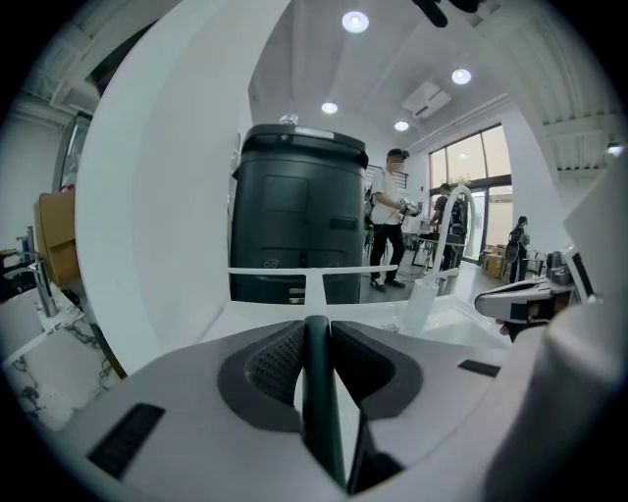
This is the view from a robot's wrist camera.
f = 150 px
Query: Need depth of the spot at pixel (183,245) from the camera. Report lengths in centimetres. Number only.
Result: 17.8
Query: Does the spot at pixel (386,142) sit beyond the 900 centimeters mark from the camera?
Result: no
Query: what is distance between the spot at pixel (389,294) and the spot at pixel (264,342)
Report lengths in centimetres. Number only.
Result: 181.6
